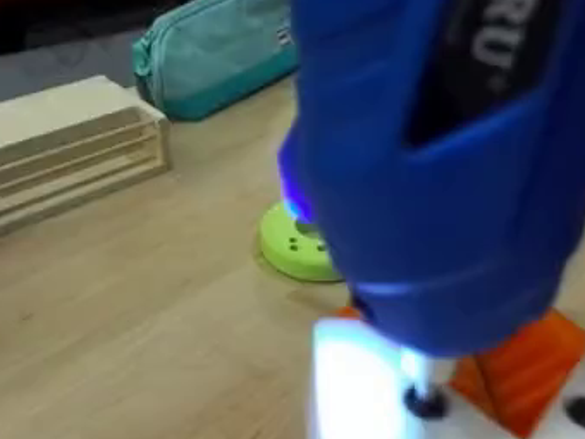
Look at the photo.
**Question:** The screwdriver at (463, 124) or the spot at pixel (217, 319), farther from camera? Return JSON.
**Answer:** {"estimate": "spot at pixel (217, 319)"}

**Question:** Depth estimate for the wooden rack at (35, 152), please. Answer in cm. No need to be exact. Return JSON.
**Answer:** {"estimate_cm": 49}

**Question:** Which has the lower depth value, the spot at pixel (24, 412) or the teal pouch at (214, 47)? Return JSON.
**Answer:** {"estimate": "spot at pixel (24, 412)"}

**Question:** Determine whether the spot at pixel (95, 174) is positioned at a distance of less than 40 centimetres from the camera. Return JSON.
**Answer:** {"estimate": false}

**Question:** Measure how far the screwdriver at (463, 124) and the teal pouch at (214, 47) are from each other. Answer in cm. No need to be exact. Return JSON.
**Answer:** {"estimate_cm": 59}

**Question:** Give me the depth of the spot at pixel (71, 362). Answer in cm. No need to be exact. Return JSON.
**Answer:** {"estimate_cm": 37}

